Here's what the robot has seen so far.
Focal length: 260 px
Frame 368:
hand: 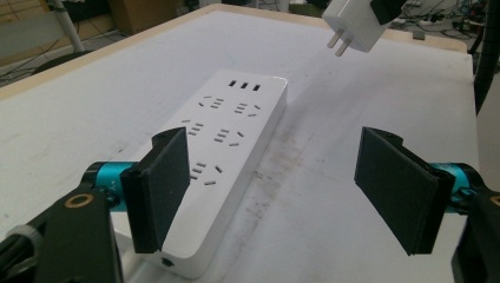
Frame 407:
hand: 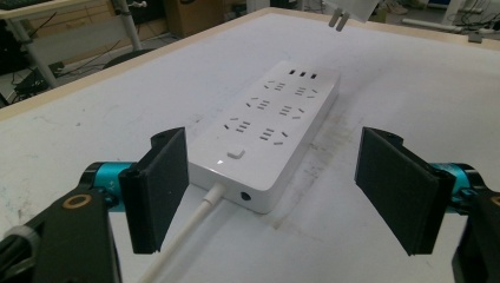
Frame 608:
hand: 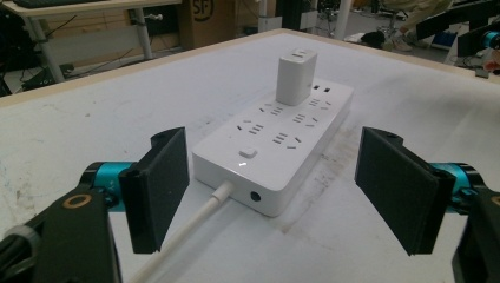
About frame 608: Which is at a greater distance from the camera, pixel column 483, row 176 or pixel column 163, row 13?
pixel column 163, row 13

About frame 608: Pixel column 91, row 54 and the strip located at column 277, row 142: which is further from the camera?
pixel column 91, row 54

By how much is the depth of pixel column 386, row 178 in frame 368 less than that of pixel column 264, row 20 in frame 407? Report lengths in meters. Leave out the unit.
0.514

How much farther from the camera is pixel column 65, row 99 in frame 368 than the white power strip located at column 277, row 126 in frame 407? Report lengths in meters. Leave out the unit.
0.080

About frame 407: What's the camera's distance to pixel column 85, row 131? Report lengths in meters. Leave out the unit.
0.303

